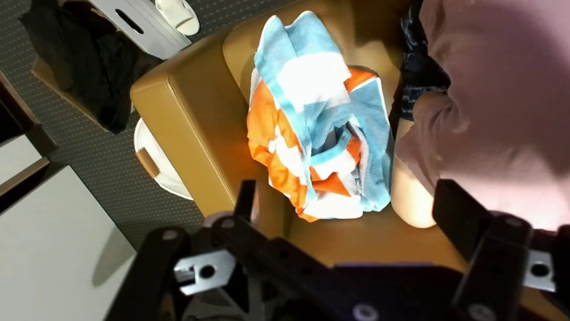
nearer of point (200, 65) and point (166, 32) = Point (200, 65)
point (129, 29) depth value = 1039 millimeters
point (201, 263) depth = 112 millimeters
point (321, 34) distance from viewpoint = 687 millimeters
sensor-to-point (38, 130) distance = 1611 millimeters
